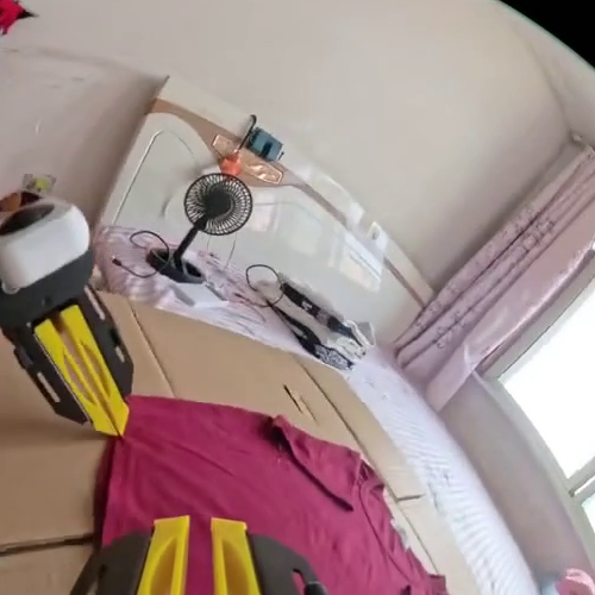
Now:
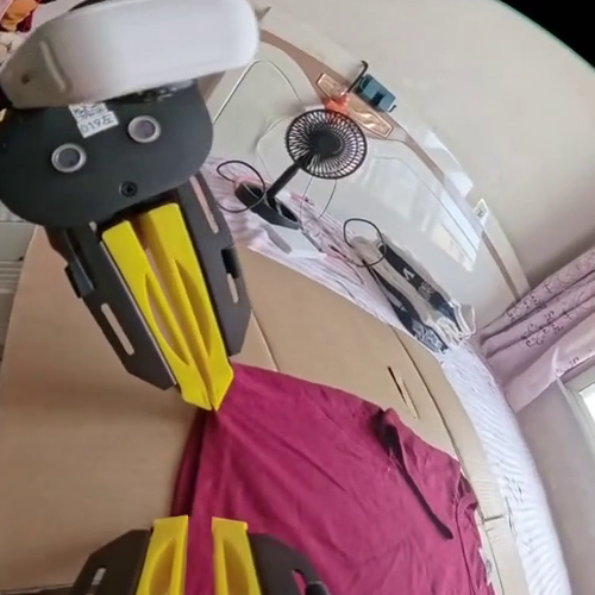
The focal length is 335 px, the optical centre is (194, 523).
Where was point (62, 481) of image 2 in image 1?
[17, 481]
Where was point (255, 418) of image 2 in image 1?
[155, 433]
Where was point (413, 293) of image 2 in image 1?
[312, 321]
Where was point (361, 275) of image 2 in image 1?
[264, 314]
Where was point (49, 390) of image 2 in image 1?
[5, 426]
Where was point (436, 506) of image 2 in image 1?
[333, 486]
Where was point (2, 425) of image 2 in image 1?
out of view
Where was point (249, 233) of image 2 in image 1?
[157, 294]
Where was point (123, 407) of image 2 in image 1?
[57, 433]
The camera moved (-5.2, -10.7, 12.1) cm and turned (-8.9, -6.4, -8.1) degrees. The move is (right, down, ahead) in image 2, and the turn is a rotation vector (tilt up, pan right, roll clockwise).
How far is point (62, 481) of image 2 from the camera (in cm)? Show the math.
Same point in image 1: (17, 481)
Lens distortion: too large to triangulate
Depth ≈ 28.3 cm
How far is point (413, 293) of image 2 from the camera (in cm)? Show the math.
Same point in image 1: (312, 321)
Lens distortion: too large to triangulate
Depth ≈ 99.2 cm
